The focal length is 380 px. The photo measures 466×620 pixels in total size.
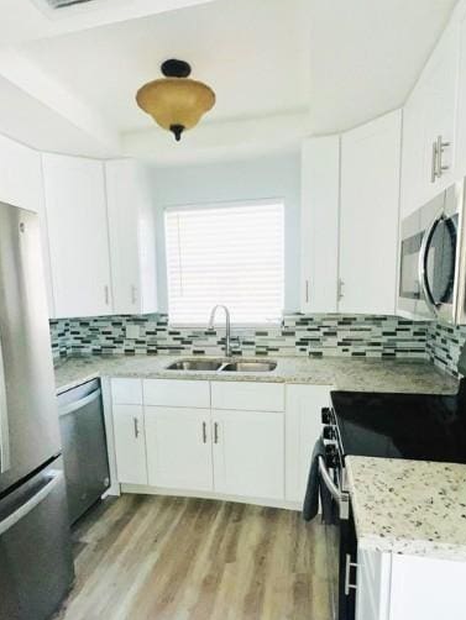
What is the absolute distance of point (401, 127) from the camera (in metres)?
2.04

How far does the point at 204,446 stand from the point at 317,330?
1.17 m

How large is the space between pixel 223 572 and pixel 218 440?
0.75m

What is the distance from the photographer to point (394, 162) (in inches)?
81.8

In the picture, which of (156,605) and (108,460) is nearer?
(156,605)

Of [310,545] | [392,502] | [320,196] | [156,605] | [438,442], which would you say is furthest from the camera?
[320,196]

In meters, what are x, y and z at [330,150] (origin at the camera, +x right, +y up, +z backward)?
(0.58, 0.94, -2.40)

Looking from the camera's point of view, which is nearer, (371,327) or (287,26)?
(287,26)

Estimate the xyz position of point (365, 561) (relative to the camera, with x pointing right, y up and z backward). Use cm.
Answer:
(36, -69, -98)

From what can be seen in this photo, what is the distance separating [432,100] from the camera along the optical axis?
1.57m

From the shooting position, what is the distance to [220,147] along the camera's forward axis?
263cm

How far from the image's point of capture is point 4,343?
136 centimetres

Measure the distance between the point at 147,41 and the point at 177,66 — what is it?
0.21m

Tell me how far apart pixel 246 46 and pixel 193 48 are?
24 centimetres

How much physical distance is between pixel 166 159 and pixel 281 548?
264 cm

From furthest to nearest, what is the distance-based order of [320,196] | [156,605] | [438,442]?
[320,196] → [156,605] → [438,442]

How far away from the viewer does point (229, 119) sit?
262cm

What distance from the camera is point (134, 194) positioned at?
2723 mm

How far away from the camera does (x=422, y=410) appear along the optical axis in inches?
61.4

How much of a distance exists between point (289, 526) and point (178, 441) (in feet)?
2.86

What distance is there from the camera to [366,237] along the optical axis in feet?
7.36

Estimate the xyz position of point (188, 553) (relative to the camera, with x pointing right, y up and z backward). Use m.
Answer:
(-0.25, -1.36, -1.95)

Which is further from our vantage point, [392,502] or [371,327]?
[371,327]
